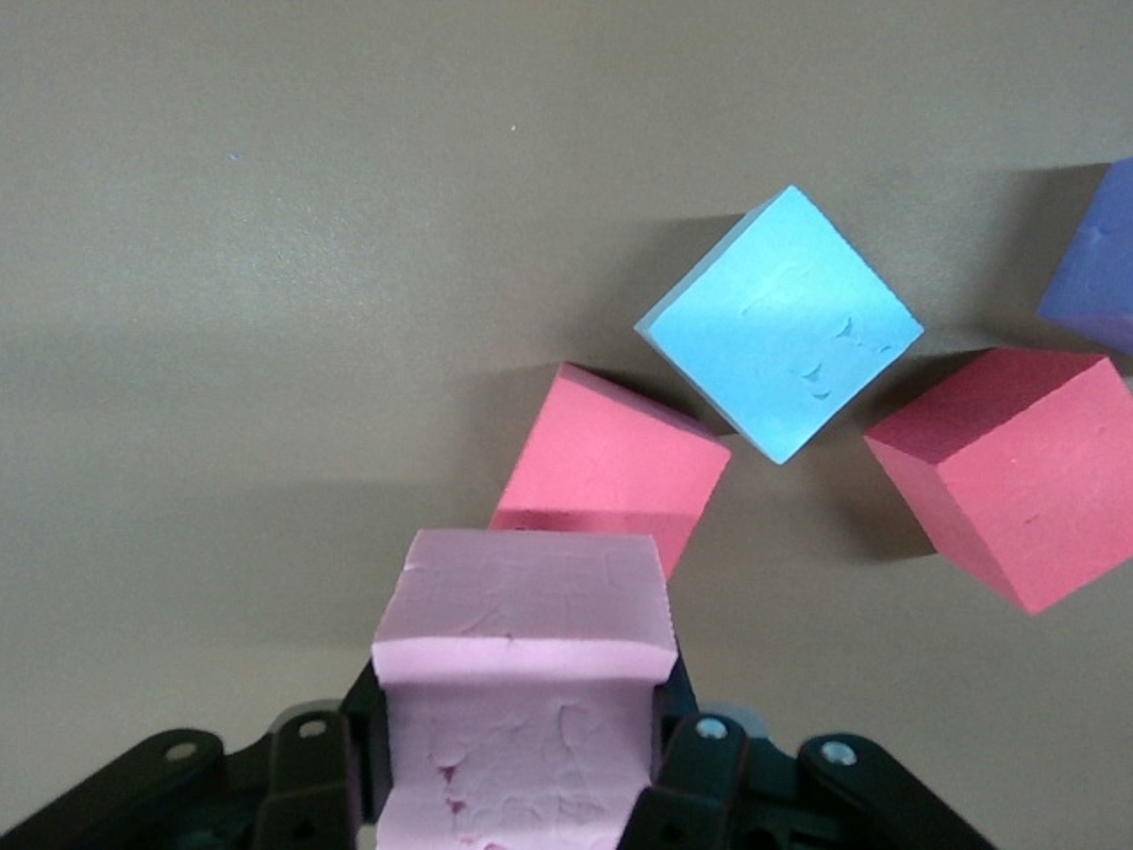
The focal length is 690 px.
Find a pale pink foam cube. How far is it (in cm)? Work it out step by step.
Position in the image: (524, 645)
Opposite edges: (385, 689), (652, 689)
Size in the image = 652 - 385 = 267 px
Physical size ≈ 5.1 cm
Distance = focal length * physical size / size in the image = 690 * 5.1 / 267 = 13.2 cm
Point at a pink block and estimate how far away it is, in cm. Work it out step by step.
Position in the image: (1009, 459)
Opposite edges: (966, 368), (1102, 575)
Size in the image = sqrt((1102 - 966)^2 + (575 - 368)^2) = 248 px
Physical size ≈ 8.3 cm
Distance = focal length * physical size / size in the image = 690 * 8.3 / 248 = 23.1 cm
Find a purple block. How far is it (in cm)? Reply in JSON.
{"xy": [1087, 300], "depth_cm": 23.7}
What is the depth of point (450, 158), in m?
0.257
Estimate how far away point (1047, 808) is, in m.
0.297
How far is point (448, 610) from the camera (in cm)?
13.7
